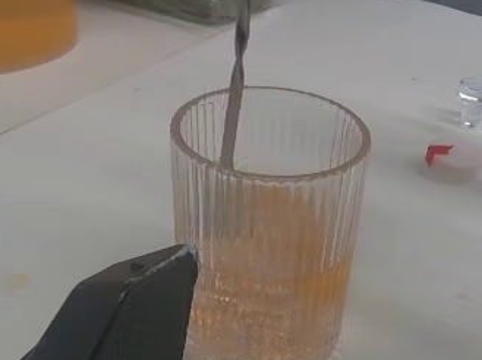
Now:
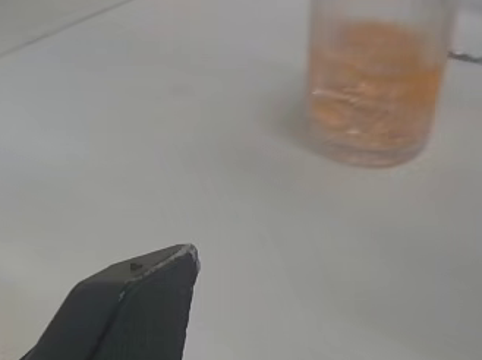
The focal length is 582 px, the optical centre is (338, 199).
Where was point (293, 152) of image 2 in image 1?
out of view
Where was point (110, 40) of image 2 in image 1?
out of view
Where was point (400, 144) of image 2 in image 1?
[307, 352]
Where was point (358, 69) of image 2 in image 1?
[244, 273]
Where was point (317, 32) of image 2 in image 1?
[189, 224]
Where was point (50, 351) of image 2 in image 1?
on the gripper
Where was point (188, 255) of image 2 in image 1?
on the gripper
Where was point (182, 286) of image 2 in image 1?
on the gripper
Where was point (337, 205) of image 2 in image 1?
out of view
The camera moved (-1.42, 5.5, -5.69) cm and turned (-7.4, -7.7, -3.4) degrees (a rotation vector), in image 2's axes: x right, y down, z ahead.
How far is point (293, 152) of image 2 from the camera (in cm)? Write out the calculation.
Match in image 1: out of view, so can't triangulate
Depth by eye ≈ 29.8 cm
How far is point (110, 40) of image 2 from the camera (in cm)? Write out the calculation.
Match in image 1: out of view, so can't triangulate
Depth by eye ≈ 37.3 cm
